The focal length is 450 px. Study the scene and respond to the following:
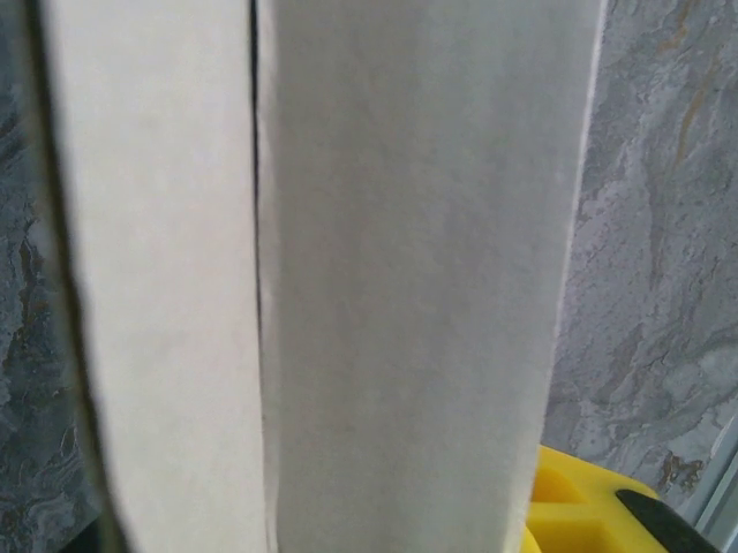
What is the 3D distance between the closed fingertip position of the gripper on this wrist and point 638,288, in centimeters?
13.4

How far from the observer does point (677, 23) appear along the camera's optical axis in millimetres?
154

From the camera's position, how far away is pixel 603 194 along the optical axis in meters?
0.168

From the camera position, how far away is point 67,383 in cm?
19.9

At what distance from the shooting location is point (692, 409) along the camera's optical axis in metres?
0.185

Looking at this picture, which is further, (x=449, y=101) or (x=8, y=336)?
(x=8, y=336)

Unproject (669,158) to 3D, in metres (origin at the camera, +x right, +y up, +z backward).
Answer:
(0.108, 0.043, -0.164)

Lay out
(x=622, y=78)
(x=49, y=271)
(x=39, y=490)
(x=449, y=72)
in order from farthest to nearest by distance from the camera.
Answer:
(x=39, y=490) → (x=49, y=271) → (x=622, y=78) → (x=449, y=72)

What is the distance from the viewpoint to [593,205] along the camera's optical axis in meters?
0.169

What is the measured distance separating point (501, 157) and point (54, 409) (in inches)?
9.18

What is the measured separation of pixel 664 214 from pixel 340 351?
166 mm

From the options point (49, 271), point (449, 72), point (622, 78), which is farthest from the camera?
point (49, 271)

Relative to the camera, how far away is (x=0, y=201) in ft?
0.598

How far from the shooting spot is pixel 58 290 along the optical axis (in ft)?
0.623

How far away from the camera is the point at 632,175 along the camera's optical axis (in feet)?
0.544

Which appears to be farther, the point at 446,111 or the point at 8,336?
the point at 8,336

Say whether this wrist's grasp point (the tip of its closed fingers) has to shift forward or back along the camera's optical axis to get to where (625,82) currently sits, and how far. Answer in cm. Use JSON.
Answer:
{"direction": "forward", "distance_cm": 6.6}

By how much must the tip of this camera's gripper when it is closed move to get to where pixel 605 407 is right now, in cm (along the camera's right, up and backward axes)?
(9.5, -1.9, -9.4)

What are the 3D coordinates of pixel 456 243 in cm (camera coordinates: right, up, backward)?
(0.9, 0.4, -4.8)

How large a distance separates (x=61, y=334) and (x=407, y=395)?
20.0cm

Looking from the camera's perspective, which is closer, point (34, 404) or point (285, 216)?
point (285, 216)

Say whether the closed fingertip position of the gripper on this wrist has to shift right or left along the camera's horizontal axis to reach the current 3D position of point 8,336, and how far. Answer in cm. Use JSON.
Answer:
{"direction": "left", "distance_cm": 16.1}

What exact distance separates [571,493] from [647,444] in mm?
160

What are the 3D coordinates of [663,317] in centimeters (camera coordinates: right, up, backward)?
(11.4, -1.6, -17.7)

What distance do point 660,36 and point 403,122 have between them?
0.526ft

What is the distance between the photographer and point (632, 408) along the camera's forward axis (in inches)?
7.32

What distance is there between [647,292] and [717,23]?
0.096 metres
